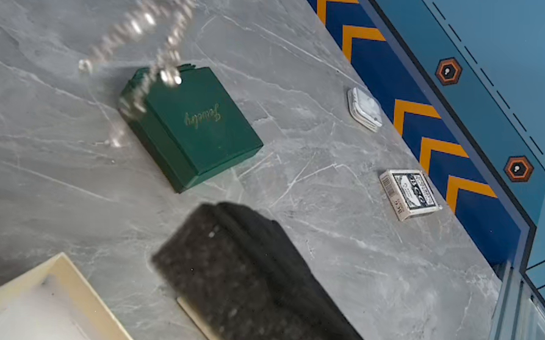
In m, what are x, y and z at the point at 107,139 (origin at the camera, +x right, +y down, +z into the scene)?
(-0.119, -0.022, 0.337)

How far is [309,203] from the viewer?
43.7cm

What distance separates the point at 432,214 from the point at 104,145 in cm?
45.1

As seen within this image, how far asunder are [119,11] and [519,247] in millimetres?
679

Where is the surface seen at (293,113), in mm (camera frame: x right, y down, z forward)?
(29, -65, 506)

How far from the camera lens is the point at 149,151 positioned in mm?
349

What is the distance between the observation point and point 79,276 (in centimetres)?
24.1

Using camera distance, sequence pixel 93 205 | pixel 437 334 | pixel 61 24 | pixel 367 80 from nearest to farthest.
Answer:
pixel 93 205, pixel 61 24, pixel 437 334, pixel 367 80

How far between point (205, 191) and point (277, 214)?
75 millimetres

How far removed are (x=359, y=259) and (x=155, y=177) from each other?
0.22 metres

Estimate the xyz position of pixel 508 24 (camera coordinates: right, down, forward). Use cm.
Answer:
(37.3, -21.8, 59.3)

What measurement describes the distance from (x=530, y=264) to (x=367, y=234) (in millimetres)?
403

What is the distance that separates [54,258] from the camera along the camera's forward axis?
0.24m

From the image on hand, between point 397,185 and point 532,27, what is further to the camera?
point 532,27

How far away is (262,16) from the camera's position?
583 mm

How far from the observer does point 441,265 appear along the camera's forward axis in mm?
532

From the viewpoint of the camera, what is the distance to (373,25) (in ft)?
2.37

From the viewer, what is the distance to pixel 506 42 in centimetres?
59.9

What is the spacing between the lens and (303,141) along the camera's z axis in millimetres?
487

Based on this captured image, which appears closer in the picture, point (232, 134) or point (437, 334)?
point (232, 134)

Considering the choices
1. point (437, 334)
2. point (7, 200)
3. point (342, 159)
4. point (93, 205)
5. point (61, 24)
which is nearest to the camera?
point (7, 200)

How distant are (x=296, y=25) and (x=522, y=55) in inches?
14.16
